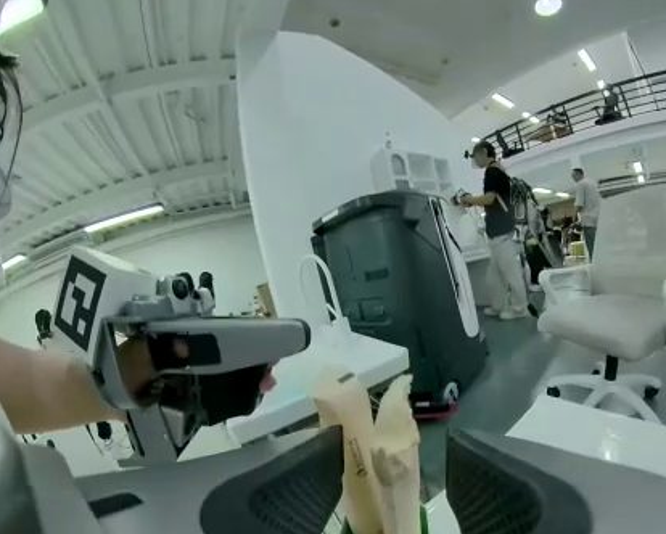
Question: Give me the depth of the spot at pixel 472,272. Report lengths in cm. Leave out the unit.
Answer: 261.2

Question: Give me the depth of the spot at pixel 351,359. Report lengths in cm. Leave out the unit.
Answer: 68.8

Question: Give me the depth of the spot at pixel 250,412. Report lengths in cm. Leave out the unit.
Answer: 19.4

